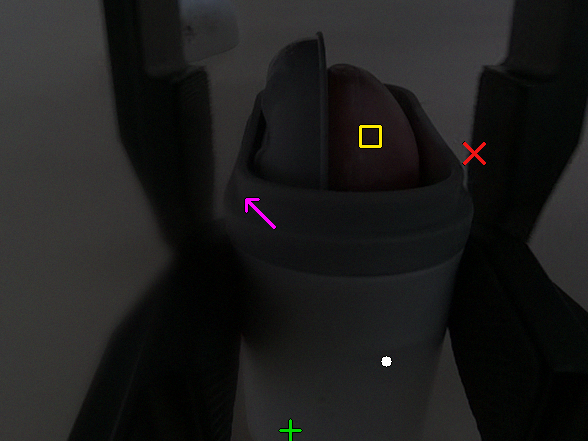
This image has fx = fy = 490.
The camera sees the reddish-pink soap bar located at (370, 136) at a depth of 0.077 metres.
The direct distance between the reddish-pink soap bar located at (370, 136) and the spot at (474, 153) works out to 0.035 metres.
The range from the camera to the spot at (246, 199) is 0.075 metres.
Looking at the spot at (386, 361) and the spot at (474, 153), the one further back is the spot at (474, 153).
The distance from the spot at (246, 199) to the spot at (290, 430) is 0.047 metres.
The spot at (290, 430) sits 0.093 metres from the camera.
